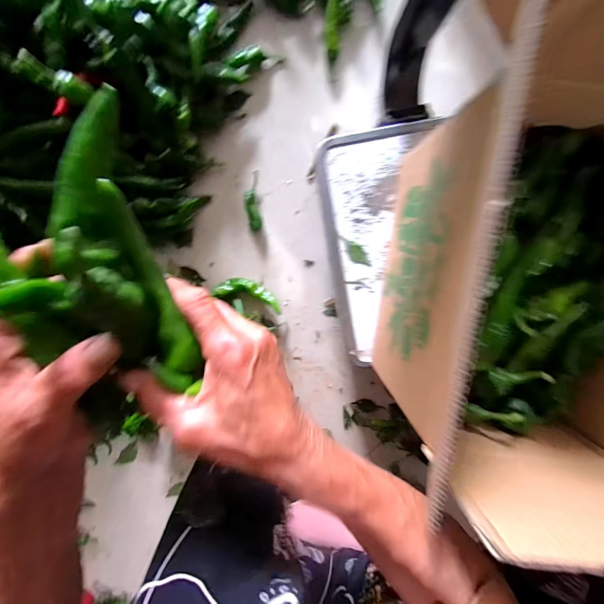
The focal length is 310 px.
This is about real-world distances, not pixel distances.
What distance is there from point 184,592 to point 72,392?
14.5cm

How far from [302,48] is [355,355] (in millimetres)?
498

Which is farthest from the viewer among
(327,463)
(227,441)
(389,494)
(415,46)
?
(415,46)

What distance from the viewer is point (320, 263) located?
0.55 metres

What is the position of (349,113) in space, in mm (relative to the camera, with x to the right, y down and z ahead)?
(78, -311, 508)

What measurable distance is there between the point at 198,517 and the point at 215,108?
1.798ft

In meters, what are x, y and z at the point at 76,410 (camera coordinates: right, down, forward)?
(-0.149, 0.071, 0.203)

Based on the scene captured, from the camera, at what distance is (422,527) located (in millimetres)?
229

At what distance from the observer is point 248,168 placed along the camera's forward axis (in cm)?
52.4

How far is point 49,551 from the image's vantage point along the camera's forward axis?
230 millimetres

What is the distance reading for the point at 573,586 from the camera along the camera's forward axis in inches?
11.24

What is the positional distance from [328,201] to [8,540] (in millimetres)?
450

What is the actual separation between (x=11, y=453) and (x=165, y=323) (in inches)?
4.48

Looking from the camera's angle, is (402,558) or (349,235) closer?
(402,558)

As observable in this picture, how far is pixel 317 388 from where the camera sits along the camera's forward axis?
1.918 ft

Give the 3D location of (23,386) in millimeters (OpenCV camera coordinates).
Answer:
(-164, 50, 182)

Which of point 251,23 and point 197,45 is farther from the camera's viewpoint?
point 251,23

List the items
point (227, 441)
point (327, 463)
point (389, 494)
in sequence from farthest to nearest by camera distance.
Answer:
1. point (389, 494)
2. point (327, 463)
3. point (227, 441)

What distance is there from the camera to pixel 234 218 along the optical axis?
1.742 feet

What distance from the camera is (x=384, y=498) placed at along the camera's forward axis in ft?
0.73

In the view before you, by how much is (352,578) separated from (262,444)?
29.6 cm

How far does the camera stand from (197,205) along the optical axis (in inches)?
20.29

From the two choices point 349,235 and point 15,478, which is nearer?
point 15,478
